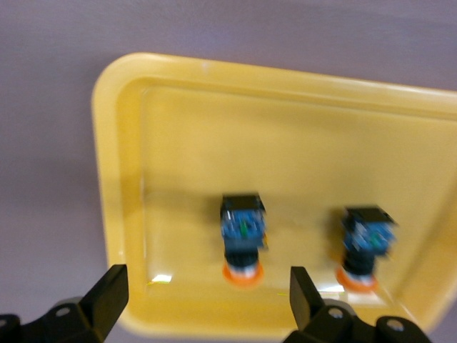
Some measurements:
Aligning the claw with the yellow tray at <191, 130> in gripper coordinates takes 1 inch left and 3 inches up.
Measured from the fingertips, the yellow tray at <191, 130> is 4 inches away.
